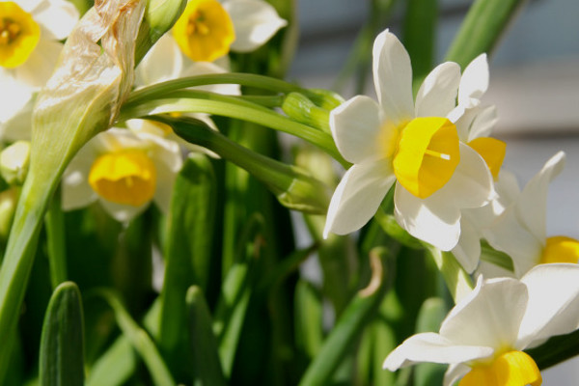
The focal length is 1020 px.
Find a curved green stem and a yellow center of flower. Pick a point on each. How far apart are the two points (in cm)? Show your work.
Curved green stem: at (231, 111), depth ≈ 18.5 cm
Yellow center of flower: at (425, 154), depth ≈ 18.4 cm
Difference across the image ≈ 3.6 cm
Depth difference = 18.5 - 18.4 = 0.1 cm
Distance = √(difference across the image² + depth difference²) = √(3.6² + 0.1²) = 3.6 cm
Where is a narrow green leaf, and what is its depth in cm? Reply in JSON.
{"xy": [186, 255], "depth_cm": 23.6}
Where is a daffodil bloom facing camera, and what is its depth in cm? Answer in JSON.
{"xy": [405, 152], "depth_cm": 18.0}
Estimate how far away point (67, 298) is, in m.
0.198
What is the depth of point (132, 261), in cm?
27.0
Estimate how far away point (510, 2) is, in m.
0.247
